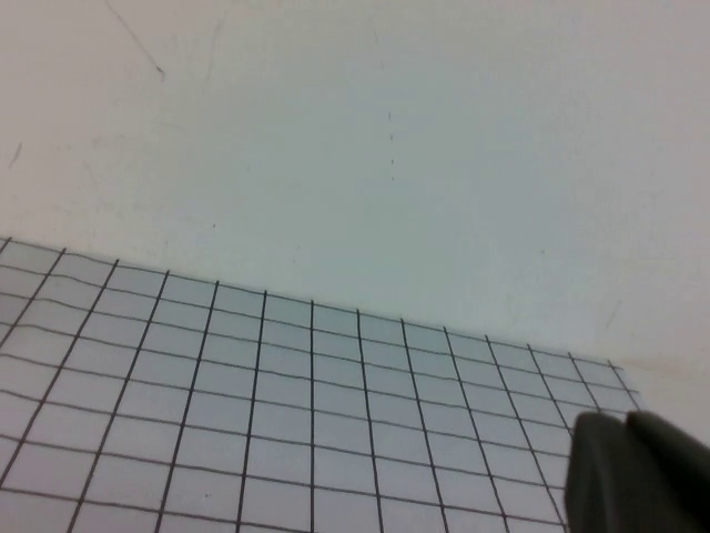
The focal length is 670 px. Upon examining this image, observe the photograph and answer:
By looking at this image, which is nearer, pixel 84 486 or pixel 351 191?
pixel 84 486

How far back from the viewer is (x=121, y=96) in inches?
22.43

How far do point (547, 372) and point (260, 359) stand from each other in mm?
302

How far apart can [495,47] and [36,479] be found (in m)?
0.468

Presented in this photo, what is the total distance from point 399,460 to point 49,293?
32.8cm

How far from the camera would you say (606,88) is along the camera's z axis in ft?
1.915

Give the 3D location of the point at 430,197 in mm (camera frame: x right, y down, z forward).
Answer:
(73, -78, 629)

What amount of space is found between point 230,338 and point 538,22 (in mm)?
371

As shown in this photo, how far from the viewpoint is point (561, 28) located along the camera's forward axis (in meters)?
0.556

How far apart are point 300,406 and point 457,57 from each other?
12.49 inches

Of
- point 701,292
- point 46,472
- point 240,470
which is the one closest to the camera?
point 46,472

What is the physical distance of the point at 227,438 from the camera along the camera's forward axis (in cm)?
49.5

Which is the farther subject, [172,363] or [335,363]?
[335,363]

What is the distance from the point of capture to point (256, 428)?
51.2cm

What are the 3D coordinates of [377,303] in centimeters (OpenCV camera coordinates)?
(2.5, 2.3, 68.8)

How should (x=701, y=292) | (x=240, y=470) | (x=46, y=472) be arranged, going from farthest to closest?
(x=701, y=292) > (x=240, y=470) > (x=46, y=472)

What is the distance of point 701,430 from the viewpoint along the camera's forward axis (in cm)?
75.4

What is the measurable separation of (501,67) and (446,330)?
0.893 feet

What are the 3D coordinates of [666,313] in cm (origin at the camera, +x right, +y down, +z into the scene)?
(32.7, 3.4, 70.9)

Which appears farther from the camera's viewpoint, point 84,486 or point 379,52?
point 379,52

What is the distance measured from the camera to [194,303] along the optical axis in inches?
24.70

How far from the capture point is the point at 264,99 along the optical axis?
57.5 cm

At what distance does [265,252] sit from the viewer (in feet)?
2.138
